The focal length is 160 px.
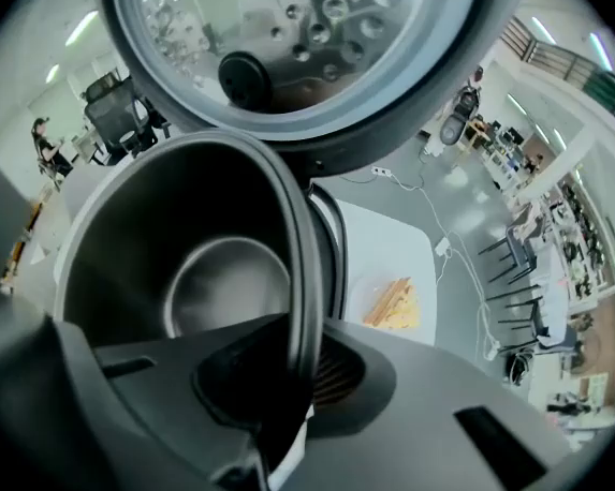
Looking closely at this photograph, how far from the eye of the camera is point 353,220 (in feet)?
1.252

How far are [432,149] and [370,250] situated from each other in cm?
284.2

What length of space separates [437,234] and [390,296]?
5.141 feet

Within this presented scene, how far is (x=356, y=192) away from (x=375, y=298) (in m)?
1.309

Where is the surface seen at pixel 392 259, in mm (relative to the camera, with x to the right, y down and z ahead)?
(195, 34, 349)

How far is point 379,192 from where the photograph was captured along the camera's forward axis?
1.465m

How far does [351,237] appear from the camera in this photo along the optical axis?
0.363 metres

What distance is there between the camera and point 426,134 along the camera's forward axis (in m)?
2.238

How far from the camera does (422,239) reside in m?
0.382

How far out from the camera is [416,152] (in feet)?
6.398

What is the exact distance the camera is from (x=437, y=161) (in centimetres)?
197.2

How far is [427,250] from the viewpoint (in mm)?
371

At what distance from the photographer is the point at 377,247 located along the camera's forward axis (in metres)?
0.359

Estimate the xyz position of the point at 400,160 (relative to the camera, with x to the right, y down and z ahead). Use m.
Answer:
(1.211, -1.085, 1.773)

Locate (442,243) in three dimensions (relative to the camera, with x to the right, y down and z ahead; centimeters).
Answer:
(129.3, -0.3, 130.0)

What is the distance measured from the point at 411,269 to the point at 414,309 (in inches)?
5.47

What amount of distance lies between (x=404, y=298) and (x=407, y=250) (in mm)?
165

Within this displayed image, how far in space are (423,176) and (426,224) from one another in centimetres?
80.6
